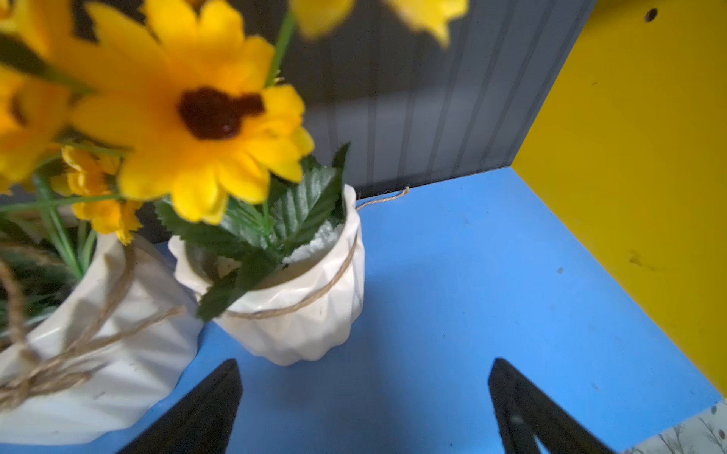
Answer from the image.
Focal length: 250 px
To center the end pot at (299, 314) on the tool axis, the gripper moves 27 mm to the left and 10 mm up.
The fingertips would draw level with the end pot at (299, 314) after a forward move of 17 mm.
The approach-axis offset between the TCP and the neighbour pot at (99, 345) is 5 mm.
Getting the TCP in line with the neighbour pot at (99, 345) takes 101 mm to the left and 6 mm up.
